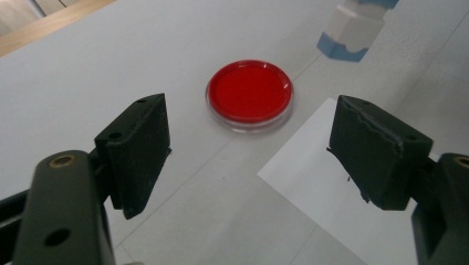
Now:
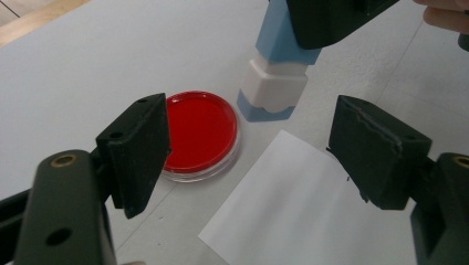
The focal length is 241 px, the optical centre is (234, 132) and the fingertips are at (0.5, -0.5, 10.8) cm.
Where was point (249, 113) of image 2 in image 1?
[331, 50]
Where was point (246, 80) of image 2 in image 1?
[331, 22]
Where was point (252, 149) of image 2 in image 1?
[303, 110]
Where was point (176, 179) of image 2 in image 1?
[235, 128]
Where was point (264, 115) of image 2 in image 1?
[344, 53]
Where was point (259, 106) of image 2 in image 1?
[342, 43]
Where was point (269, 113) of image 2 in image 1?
[347, 51]
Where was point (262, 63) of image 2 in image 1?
[351, 5]
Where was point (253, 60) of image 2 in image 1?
[340, 5]
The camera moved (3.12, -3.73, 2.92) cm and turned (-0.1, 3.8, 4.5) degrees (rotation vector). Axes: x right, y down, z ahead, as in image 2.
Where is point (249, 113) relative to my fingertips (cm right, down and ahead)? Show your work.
Match in image 1: (331, 50)
Lens distortion: small
Corrected for the turn = (331, 50) rotated by (0.1, -3.8, -4.5) degrees = (306, 45)
Disparity in y = 45 - 113 = -68 px
Pixels from centre = 45 - 132 = -87 px
Depth = (focal length * move down - pixels from centre * move ahead) / disparity = (241 * (-3.73) - (-87) * 2.92) / (-68) = (-898.93 - (-254.04)) / (-68) = -644.89 / (-68) = 9.5 cm
Right of the camera = (x - centre x) * depth / focal length = (249 - 234) * 9.5 / 241 = 0.6 cm
Down from the camera = (y - centre y) * depth / focal length = (113 - 132) * 9.5 / 241 = -0.7 cm
From the fingertips = (right, down, depth) - fingertips = (0.6, -0.7, 9.5) - (0.5, -0.5, 10.8) = (0.1, -0.2, -1.3) cm
Would closing now pinch that exact spot? yes
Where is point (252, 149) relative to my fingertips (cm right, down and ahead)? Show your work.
Match in image 1: (303, 110)
Lens distortion: small
Corrected for the turn = (303, 110) rotated by (0.1, -3.8, -4.5) degrees = (284, 105)
Disparity in y = 105 - 149 = -44 px
Pixels from centre = 105 - 132 = -27 px
Depth = (focal length * move down - pixels from centre * move ahead) / disparity = (241 * (-3.73) - (-27) * 2.92) / (-44) = (-898.93 - (-78.84)) / (-44) = -820.09 / (-44) = 18.6 cm
Right of the camera = (x - centre x) * depth / focal length = (252 - 234) * 18.6 / 241 = 1.4 cm
Down from the camera = (y - centre y) * depth / focal length = (149 - 132) * 18.6 / 241 = 1.3 cm
From the fingertips = (right, down, depth) - fingertips = (1.4, 1.3, 18.6) - (0.5, -0.5, 10.8) = (0.9, 1.8, 7.8) cm
Would closing now pinch that exact spot? no
